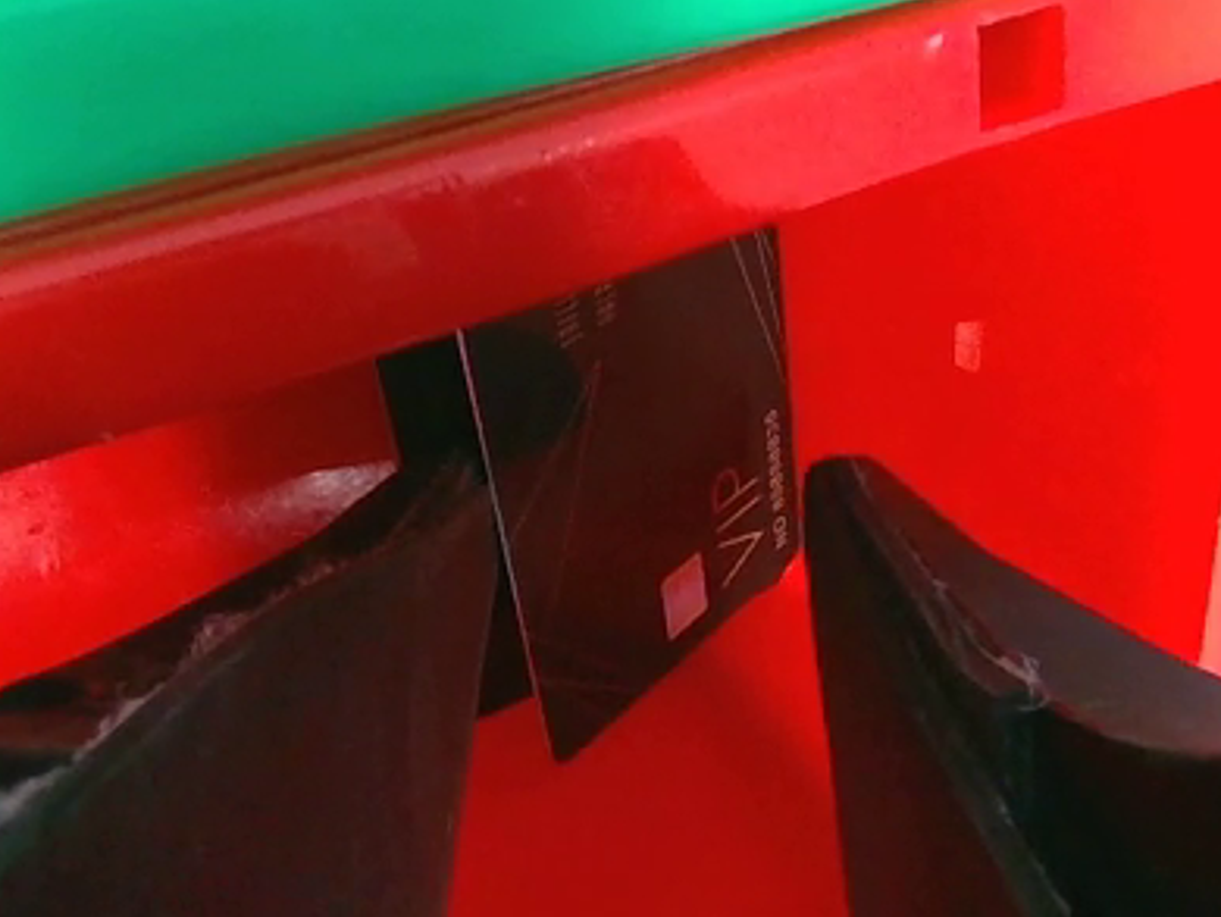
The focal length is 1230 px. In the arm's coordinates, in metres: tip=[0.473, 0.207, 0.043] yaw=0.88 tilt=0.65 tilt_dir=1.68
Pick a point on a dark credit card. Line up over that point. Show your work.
Dark credit card: pixel (680, 386)
Spot straight below the gripper: (631, 447)
Offset right in the picture ≈ 0.008 m
Offset up in the picture ≈ 0.006 m
Picture right, in the arm's axes = (cos(yaw), sin(yaw)) = (cos(0.88), sin(0.88)) = (0.637, 0.771)
Picture up, in the arm's axes = (-sin(yaw), cos(yaw)) = (-0.771, 0.637)
Move = offset right × picture right + offset up × picture up = 0.008 × (0.637, 0.771) + 0.006 × (-0.771, 0.637) = (0.000, 0.010) m
Goal = tip + move = (0.473, 0.207) + (0.000, 0.010) = (0.473, 0.217) m
Length of the move = √(0.000² + 0.010²) = 0.010 m
Lined up already (within 0.02 m)? 0.010 < 0.02, so yes
